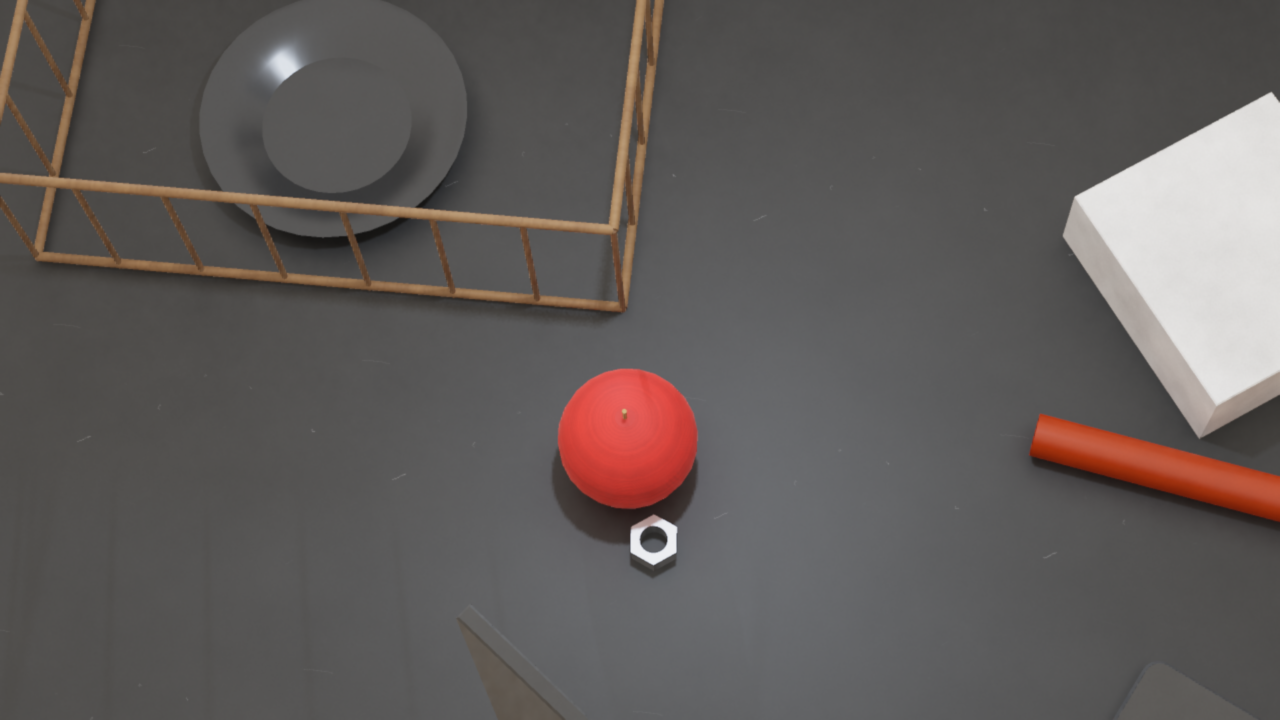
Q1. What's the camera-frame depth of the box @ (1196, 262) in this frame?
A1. Depth: 4.7ft.

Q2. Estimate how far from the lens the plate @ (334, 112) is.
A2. It's 5.0ft away.

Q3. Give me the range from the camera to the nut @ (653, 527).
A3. Approximately 4.7ft.

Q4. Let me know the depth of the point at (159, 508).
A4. It's about 4.8ft away.

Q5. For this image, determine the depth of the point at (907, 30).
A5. Close to 5.1ft.

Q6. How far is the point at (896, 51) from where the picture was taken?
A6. 5.1ft.

